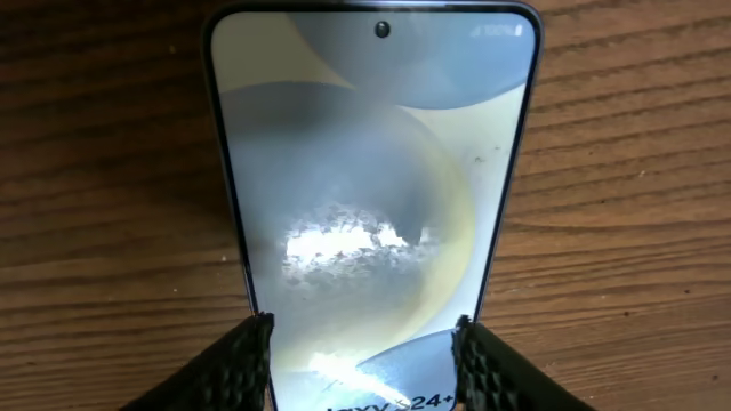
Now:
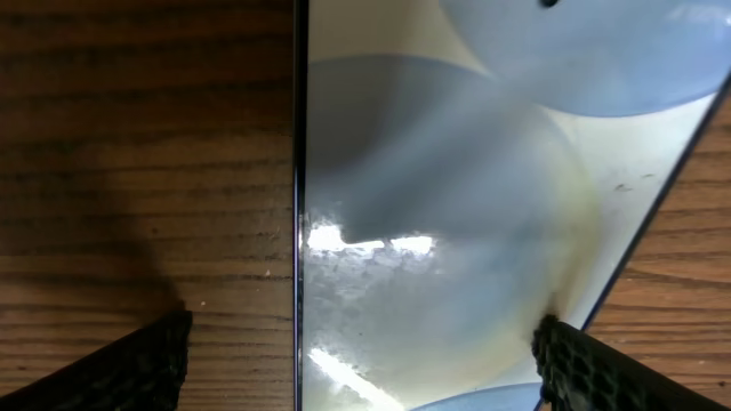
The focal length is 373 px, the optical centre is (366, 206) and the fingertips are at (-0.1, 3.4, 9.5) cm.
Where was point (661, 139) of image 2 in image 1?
[497, 120]
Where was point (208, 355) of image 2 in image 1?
[186, 335]
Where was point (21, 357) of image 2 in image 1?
[29, 354]
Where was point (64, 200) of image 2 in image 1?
[51, 216]
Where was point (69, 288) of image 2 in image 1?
[63, 288]
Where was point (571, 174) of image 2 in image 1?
[437, 153]
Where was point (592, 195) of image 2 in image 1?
[457, 168]
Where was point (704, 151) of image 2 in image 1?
[547, 124]
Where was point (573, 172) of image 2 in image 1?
[438, 152]
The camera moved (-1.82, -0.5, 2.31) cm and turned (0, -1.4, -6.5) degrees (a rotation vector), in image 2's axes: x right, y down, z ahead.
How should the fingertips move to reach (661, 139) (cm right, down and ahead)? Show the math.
Same point in image 1: (497, 120)
Lens distortion: small
Without the rotation = (497, 120) rotated by (0, 1.4, 6.5) degrees = (516, 135)
Disparity in x = 516 - 661 = -145 px
Pixels from centre = 516 - 366 = 150 px
Depth = (focal length × move right - pixels from centre × move ahead) / disparity = (373 × (-1.82) - 150 × 2.31) / (-145) = (-678.86 - 346.5) / (-145) = -1025.36 / (-145) = 7.1 cm
Right of the camera = (x - centre x) × depth / focal length = (661 - 366) × 7.1 / 373 = 5.6 cm
Down from the camera = (y - centre y) × depth / focal length = (139 - 206) × 7.1 / 373 = -1.3 cm
From the fingertips = (right, down, depth) - fingertips = (5.6, -1.3, 7.1) - (-0.1, 3.4, 9.5) = (5.7, -4.7, -2.4) cm
Between the fingers? no
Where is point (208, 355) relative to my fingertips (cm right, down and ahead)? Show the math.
Same point in image 1: (186, 335)
Lens distortion: small
Without the rotation = (186, 335) rotated by (0, 1.4, 6.5) degrees = (184, 313)
Disparity in y = 313 - 355 = -42 px
Pixels from centre = 313 - 206 = 107 px
Depth = (focal length × move down - pixels from centre × move ahead) / disparity = (373 × (-0.5) - 107 × 2.31) / (-42) = (-186.5 - 247.17) / (-42) = -433.67 / (-42) = 10.3 cm
Right of the camera = (x - centre x) × depth / focal length = (208 - 366) × 10.3 / 373 = -4.4 cm
Down from the camera = (y - centre y) × depth / focal length = (355 - 206) × 10.3 / 373 = 4.1 cm
From the fingertips = (right, down, depth) - fingertips = (-4.4, 4.1, 10.3) - (-0.1, 3.4, 9.5) = (-4.3, 0.7, 0.8) cm
Between the fingers? maybe
